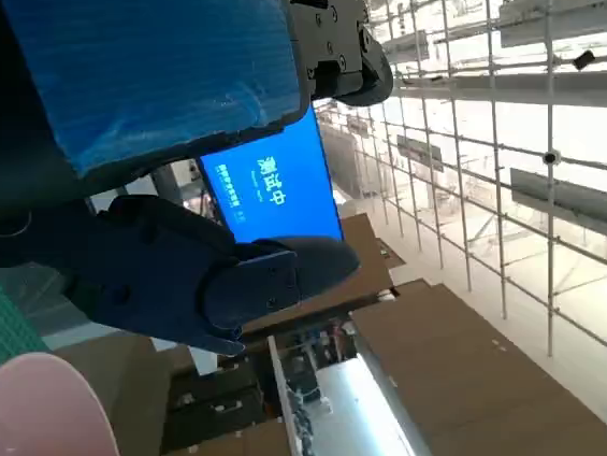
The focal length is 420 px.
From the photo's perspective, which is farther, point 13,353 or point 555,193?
point 555,193

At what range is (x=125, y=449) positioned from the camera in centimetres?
215.9

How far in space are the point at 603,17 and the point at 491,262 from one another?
2084mm

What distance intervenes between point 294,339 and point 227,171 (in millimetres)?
2570

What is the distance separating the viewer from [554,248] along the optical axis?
308.9 centimetres

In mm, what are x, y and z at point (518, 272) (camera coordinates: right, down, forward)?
(1783, 370, 3443)

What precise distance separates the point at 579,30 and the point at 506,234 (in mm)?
1669

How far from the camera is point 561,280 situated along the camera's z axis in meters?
3.065

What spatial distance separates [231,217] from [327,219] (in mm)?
300

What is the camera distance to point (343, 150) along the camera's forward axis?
17.449 ft

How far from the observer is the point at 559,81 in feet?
8.688

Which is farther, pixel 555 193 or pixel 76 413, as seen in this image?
pixel 555 193

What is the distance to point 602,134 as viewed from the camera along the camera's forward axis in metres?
2.509

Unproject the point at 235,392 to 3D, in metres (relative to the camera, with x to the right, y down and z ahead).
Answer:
(-0.491, 1.191, 3.039)

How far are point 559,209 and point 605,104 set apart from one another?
805mm

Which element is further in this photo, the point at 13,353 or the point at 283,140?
the point at 283,140

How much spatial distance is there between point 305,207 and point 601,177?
2258 mm

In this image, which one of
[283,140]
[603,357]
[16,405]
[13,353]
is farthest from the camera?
[603,357]

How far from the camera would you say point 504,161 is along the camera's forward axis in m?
3.428

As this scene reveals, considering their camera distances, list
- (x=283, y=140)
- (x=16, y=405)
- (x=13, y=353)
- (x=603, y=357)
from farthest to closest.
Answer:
(x=603, y=357) → (x=283, y=140) → (x=13, y=353) → (x=16, y=405)

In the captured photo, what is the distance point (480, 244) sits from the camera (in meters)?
3.844

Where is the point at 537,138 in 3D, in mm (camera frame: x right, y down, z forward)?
(1685, -645, 2993)

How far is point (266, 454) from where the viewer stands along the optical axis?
2.531m
